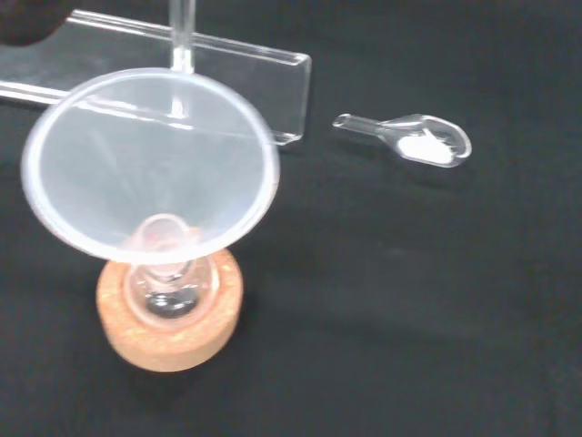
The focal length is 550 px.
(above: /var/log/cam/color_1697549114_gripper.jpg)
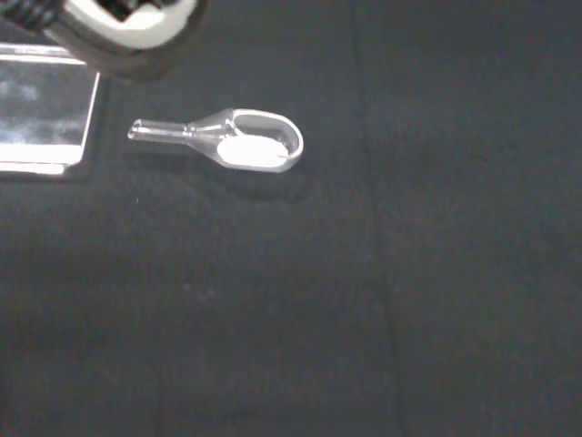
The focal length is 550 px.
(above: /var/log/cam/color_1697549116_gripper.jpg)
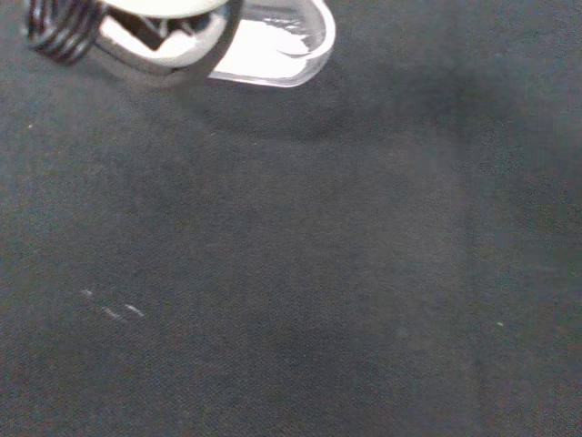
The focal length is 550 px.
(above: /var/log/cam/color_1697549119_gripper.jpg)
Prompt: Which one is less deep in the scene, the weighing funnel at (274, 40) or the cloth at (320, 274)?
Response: the cloth

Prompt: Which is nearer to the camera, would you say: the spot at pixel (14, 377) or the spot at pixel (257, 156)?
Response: the spot at pixel (14, 377)

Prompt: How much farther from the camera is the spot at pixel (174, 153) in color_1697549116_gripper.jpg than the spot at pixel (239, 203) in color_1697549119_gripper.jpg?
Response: 20cm

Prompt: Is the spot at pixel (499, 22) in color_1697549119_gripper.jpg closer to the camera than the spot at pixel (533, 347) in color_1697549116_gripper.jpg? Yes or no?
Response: yes

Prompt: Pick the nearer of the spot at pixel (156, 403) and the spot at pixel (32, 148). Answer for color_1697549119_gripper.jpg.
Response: the spot at pixel (156, 403)

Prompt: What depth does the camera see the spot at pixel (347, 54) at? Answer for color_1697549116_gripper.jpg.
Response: ~44cm

